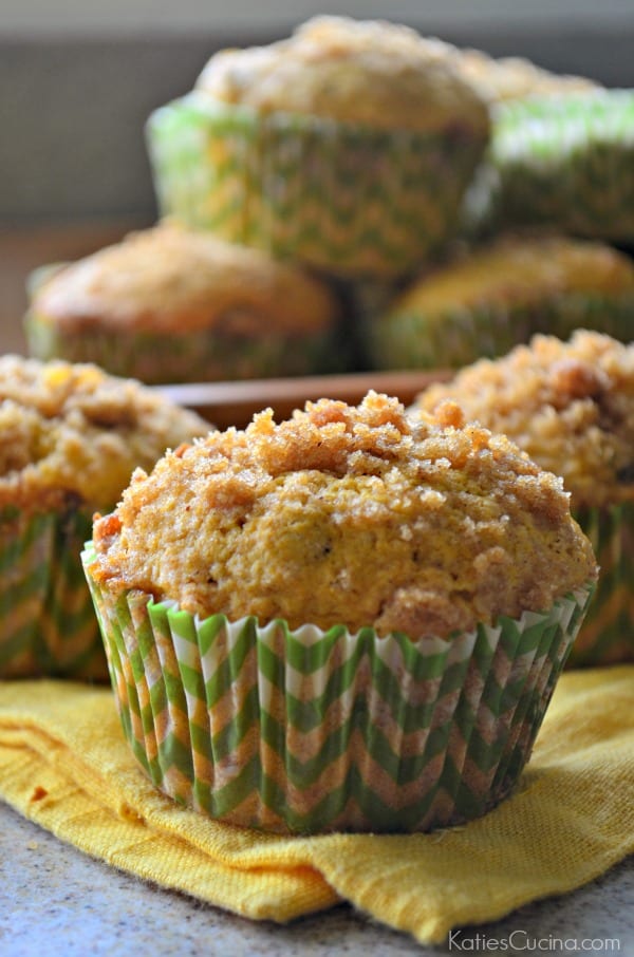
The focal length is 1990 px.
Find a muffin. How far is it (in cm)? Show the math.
Position in the image: (337, 616)
Edge pixels: (109, 650), (591, 582)
Apparent span = sqrt((591 - 109)**2 + (650 - 582)**2) = 487 px
Actual span ~ 6.9 cm
Depth = focal length * actual span / apparent span = 1990 * 6.9 / 487 = 28.2 cm
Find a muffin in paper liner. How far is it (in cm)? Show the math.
Position in the image: (328, 712)
Edge pixels: (116, 699), (539, 725)
Apparent span = sqrt((539 - 116)**2 + (725 - 699)**2) = 424 px
Actual span ~ 5.9 cm
Depth = focal length * actual span / apparent span = 1990 * 5.9 / 424 = 27.7 cm
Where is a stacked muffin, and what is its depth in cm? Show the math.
Position in the image: (184, 311)
Edge pixels: (32, 304), (334, 319)
Apparent span = sqrt((334 - 32)**2 + (319 - 304)**2) = 302 px
Actual span ~ 7.3 cm
Depth = focal length * actual span / apparent span = 1990 * 7.3 / 302 = 48.1 cm
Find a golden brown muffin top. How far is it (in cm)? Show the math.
Position in the image: (349, 523)
Edge pixels: (95, 523), (577, 527)
Apparent span = sqrt((577 - 95)**2 + (527 - 523)**2) = 482 px
Actual span ~ 6.9 cm
Depth = focal length * actual span / apparent span = 1990 * 6.9 / 482 = 28.5 cm
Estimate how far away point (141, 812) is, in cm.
29.1
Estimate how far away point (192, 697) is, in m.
0.282
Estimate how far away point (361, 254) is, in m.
0.480
